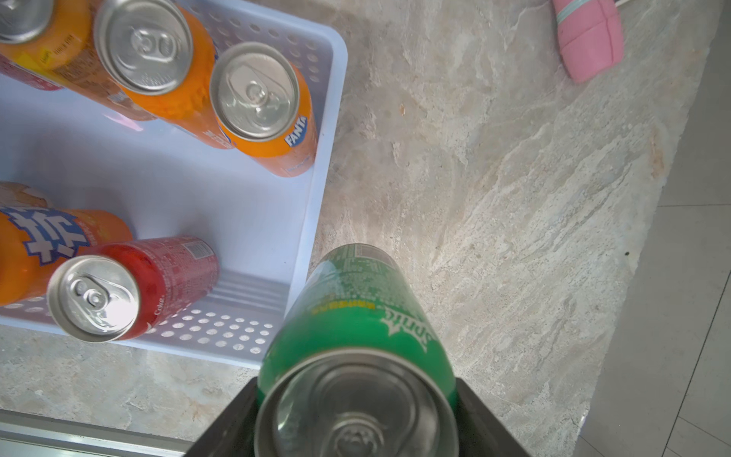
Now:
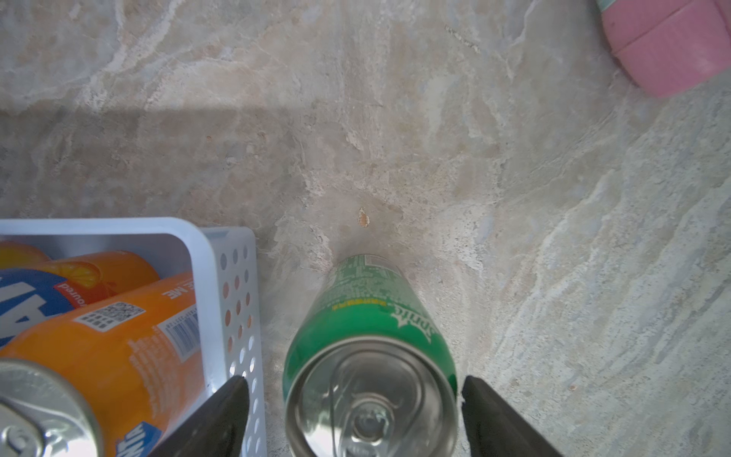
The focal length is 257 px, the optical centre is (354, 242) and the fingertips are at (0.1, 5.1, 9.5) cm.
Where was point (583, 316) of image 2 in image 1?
[519, 210]
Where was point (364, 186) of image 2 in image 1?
[406, 88]
